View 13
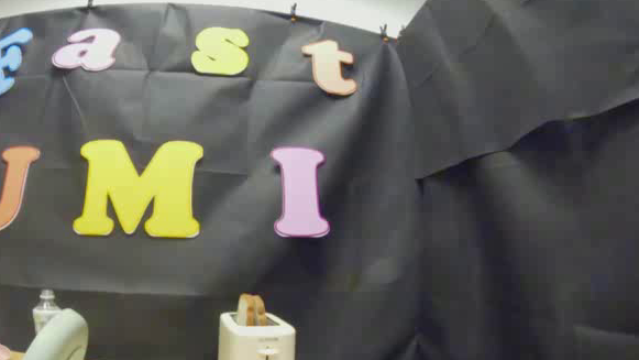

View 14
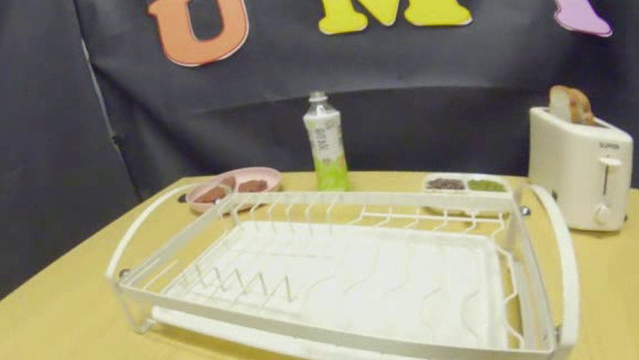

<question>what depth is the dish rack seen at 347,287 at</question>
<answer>about 358 mm</answer>
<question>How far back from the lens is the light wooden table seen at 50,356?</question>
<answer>about 262 mm</answer>
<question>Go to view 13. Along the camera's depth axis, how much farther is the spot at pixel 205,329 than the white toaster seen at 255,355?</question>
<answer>about 271 mm</answer>
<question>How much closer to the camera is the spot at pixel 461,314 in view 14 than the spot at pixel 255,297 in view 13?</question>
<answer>358 mm</answer>
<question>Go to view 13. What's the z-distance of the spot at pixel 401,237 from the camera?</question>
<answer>about 1069 mm</answer>
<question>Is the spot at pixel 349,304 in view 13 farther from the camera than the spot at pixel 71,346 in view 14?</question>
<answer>yes</answer>
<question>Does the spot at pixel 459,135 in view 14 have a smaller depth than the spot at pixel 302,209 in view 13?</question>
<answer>yes</answer>
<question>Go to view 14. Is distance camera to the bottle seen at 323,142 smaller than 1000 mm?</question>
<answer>yes</answer>
